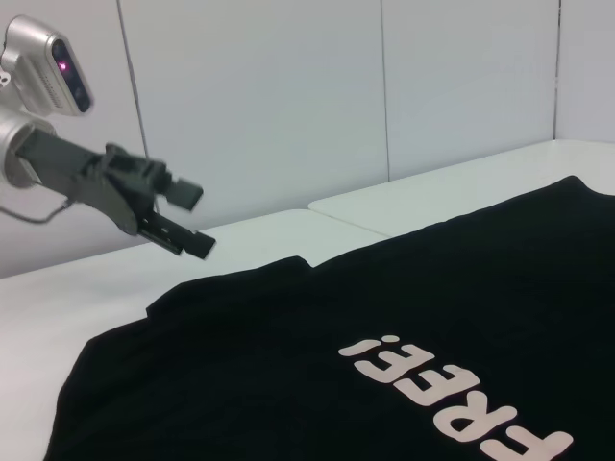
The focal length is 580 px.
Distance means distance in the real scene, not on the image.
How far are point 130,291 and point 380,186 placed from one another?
0.469m

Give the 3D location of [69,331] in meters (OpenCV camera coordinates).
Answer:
(-0.218, 0.089, 0.526)

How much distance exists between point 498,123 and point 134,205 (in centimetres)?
77.0

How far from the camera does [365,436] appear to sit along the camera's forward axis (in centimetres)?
34.4

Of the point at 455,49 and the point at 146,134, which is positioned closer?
the point at 146,134

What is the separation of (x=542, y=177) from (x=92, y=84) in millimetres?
654

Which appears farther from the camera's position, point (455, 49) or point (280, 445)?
point (455, 49)

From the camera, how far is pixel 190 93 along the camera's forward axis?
30.30 inches

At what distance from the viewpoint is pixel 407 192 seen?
89.1 centimetres

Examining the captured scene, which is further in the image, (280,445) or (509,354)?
(509,354)

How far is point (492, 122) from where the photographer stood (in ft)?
3.468

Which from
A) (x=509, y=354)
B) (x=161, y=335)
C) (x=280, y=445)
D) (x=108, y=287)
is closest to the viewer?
(x=280, y=445)

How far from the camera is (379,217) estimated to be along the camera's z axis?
2.560 feet

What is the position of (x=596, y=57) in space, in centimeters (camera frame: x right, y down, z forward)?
(49.9, -30.9, 103.6)

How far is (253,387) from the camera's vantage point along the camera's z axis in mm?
404

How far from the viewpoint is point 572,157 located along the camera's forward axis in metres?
1.000

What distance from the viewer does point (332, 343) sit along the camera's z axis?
0.455 metres

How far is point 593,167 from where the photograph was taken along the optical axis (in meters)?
0.920

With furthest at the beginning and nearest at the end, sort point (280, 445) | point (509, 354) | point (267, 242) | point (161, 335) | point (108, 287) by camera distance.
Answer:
1. point (267, 242)
2. point (108, 287)
3. point (161, 335)
4. point (509, 354)
5. point (280, 445)

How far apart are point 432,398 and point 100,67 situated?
0.561 metres

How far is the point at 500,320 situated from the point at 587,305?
0.075 m

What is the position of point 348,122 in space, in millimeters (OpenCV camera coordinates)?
(55, -170, 903)

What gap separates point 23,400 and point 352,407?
0.238 meters
